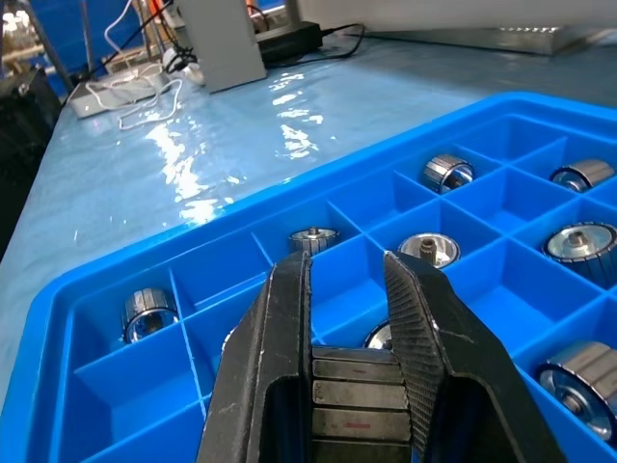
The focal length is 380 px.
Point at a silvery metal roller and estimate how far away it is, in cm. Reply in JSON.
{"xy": [150, 311], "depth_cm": 20.7}
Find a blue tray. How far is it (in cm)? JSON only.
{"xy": [91, 397], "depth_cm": 17.8}
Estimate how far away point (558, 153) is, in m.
0.25
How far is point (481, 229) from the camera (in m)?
0.21
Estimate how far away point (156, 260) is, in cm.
21.9
